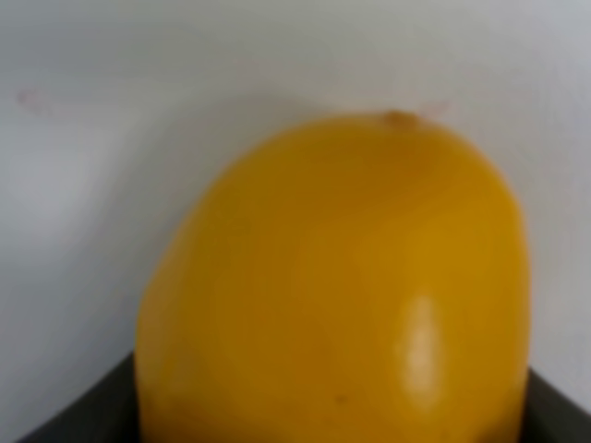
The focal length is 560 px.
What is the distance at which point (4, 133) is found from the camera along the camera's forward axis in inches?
4.18

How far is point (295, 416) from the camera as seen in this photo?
0.072 m

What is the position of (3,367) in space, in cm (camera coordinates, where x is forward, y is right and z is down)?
(11.8, -6.2, 3.0)

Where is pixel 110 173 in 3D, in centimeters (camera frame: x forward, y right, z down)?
(10.9, -3.7, -1.0)

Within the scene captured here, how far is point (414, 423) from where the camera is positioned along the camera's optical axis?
0.073 meters

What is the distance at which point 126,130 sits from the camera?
4.20 inches

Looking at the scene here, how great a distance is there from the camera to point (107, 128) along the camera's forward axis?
0.107m

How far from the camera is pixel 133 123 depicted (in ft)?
0.349

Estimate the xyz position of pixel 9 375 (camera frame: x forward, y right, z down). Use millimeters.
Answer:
(118, -61, 31)

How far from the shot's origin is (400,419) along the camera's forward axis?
0.239 ft

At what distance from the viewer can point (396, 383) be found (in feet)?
0.237

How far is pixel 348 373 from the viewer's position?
0.235ft
